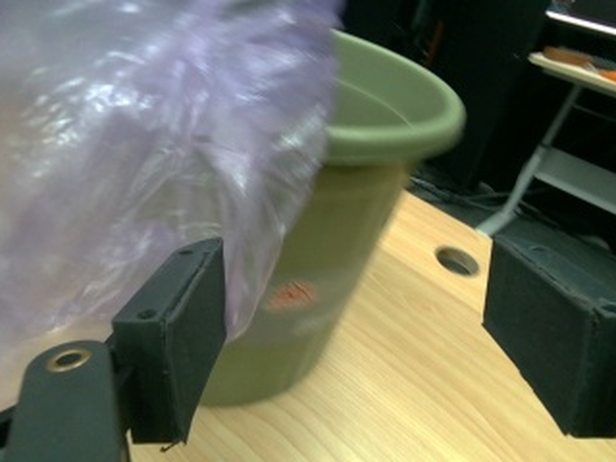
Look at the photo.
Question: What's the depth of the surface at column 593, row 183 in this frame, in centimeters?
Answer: 171.3

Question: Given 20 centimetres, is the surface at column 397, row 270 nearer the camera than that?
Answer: nope

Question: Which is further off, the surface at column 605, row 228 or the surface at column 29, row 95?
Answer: surface at column 605, row 228

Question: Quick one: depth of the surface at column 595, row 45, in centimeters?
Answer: 150.5

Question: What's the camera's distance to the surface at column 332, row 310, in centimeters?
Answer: 24.1

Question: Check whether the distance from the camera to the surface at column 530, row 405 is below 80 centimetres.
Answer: yep

